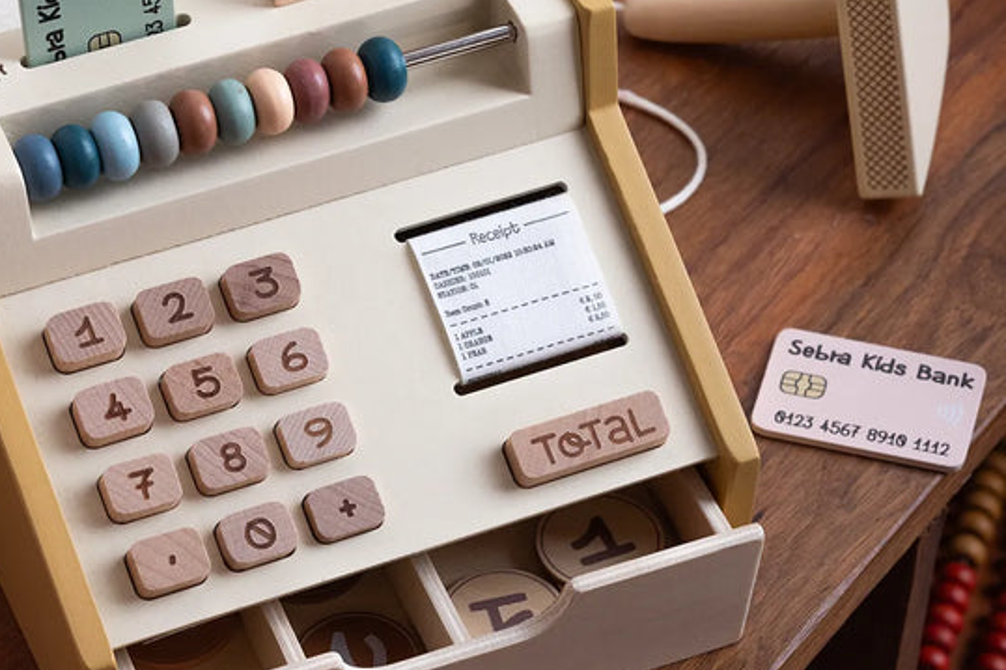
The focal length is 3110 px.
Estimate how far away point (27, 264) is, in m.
0.875
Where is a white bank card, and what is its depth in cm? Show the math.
Location: (868, 398)
Edges: (762, 381), (975, 417)
Span in pixels = sqrt((975 - 762)**2 + (417 - 381)**2) = 216 px
Actual span ~ 6.8 cm
Depth = focal length * actual span / span in pixels = 3110 * 6.8 / 216 = 97.9 cm
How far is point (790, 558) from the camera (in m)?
0.937
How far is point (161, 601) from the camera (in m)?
0.861
